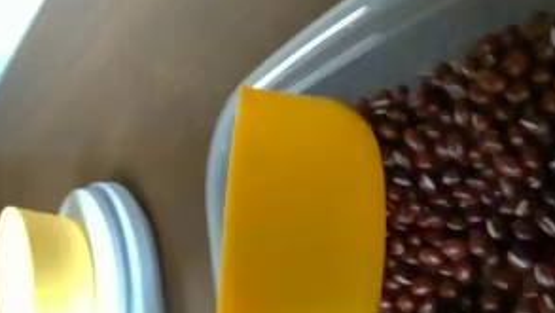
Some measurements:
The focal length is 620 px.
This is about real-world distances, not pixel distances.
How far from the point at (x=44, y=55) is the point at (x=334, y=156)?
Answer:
The real-world distance between the point at (x=334, y=156) and the point at (x=44, y=55) is approximately 639 mm.
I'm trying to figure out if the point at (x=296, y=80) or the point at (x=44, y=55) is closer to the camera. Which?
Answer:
Of the point at (x=296, y=80) and the point at (x=44, y=55), the lower depth value goes to the point at (x=296, y=80).
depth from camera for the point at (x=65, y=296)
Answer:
The picture puts the point at (x=65, y=296) at a depth of 395 mm.
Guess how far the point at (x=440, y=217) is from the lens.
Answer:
The point at (x=440, y=217) sits 176 mm from the camera.
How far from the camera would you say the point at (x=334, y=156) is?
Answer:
From the lens, the point at (x=334, y=156) is about 120 mm away.
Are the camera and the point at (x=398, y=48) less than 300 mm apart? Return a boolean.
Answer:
true
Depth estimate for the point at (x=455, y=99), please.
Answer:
The camera sees the point at (x=455, y=99) at a depth of 173 mm.
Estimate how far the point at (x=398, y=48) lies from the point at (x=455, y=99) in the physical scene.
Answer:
Going straight from the point at (x=455, y=99) to the point at (x=398, y=48) covers 22 mm.
